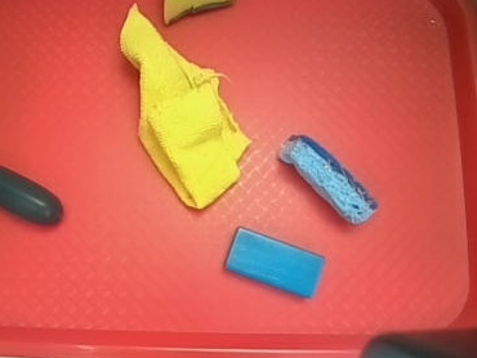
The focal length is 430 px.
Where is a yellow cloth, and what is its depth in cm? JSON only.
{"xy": [177, 122], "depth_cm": 27.0}
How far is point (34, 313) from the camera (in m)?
0.290
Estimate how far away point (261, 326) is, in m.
0.291
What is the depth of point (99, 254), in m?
0.295
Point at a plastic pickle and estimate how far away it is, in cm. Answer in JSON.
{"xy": [13, 193], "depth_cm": 28.0}
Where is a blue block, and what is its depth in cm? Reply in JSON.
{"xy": [273, 260], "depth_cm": 28.4}
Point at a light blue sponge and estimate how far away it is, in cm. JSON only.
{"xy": [328, 178], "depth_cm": 28.2}
